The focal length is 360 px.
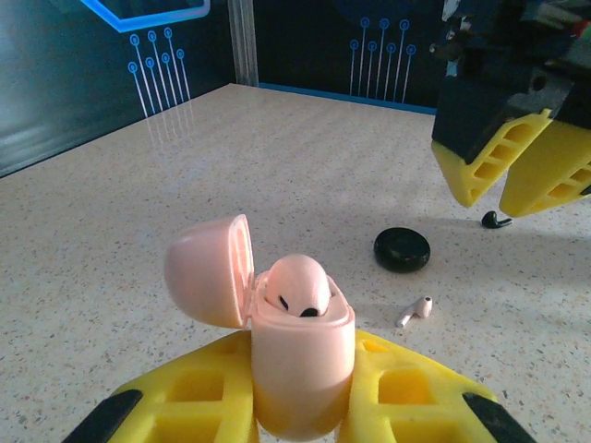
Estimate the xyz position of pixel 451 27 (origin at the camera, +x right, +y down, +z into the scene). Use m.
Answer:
(0.102, -0.127, 0.233)

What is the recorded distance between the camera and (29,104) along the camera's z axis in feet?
1.585

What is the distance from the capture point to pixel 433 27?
60.6 centimetres

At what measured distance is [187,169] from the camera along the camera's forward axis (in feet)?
1.579

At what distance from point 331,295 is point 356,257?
0.869 feet

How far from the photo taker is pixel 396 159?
492mm

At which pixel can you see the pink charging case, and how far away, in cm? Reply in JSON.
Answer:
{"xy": [303, 342], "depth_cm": 6.0}

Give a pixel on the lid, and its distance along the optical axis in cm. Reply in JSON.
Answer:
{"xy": [208, 270], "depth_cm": 6.2}

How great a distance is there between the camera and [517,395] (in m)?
0.225

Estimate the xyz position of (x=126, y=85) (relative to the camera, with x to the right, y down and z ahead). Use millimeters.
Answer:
(-283, -227, 597)

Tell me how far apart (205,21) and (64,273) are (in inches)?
22.94

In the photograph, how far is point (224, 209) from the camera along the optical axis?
15.88 inches

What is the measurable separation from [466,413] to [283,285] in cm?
3.7

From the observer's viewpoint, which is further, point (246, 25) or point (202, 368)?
point (246, 25)

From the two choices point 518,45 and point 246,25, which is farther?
point 246,25

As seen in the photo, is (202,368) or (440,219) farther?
(440,219)

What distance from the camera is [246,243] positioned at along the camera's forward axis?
0.080 meters

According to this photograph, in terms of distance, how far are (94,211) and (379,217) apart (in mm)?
318

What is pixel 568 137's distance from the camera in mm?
183
